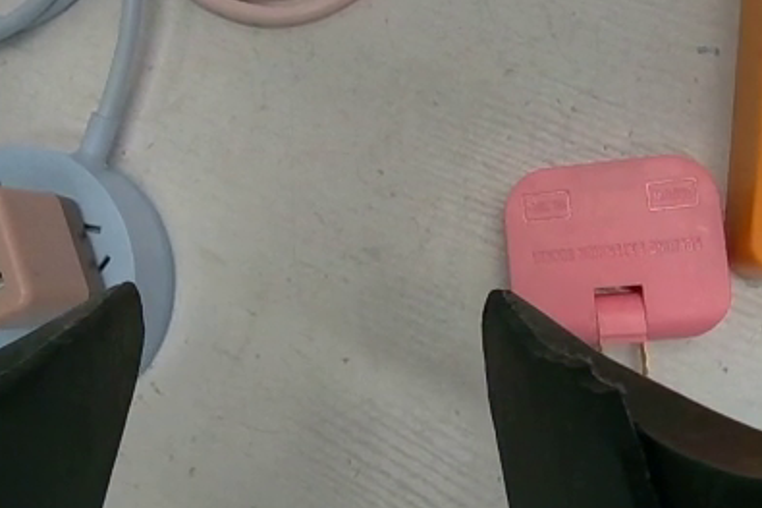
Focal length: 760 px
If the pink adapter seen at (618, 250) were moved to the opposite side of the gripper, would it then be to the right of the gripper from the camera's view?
no
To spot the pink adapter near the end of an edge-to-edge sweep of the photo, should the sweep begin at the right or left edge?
left
